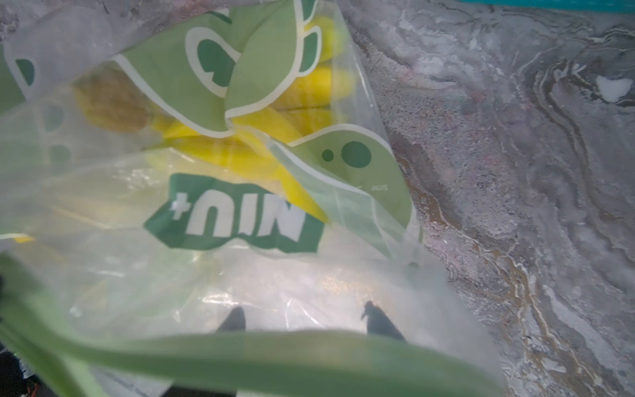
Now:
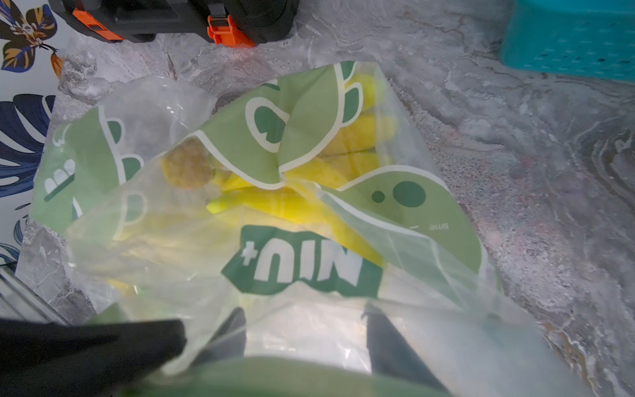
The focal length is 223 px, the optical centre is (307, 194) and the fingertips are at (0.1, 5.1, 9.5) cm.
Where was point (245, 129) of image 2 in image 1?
[185, 64]
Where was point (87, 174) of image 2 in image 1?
out of view
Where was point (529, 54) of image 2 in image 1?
out of view
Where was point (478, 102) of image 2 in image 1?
[431, 39]
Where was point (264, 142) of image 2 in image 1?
[210, 83]
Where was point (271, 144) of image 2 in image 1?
[218, 86]
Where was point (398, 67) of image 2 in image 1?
[353, 8]
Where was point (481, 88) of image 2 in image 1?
[434, 25]
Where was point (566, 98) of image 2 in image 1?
[511, 31]
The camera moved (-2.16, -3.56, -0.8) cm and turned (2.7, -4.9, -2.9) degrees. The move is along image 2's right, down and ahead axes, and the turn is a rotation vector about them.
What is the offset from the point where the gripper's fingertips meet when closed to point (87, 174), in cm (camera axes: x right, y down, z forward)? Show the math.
In image 1: out of view, so can't triangulate
Estimated depth ≈ 22.1 cm
Right of the camera ≈ -21.9 cm
Down from the camera ≈ -1.8 cm
Offset = (right, down, depth) - fingertips = (-21.9, -1.8, 22.1) - (0.1, 5.1, 9.5) = (-22.0, -6.9, 12.6) cm
Between the fingers? no
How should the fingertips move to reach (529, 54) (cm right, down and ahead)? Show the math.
In image 1: out of view, so can't triangulate
Estimated depth ≈ 17.2 cm
Right of the camera ≈ 17.2 cm
Down from the camera ≈ -10.1 cm
Offset = (right, down, depth) - fingertips = (17.2, -10.1, 17.2) - (0.1, 5.1, 9.5) = (17.1, -15.2, 7.7) cm
Between the fingers? no
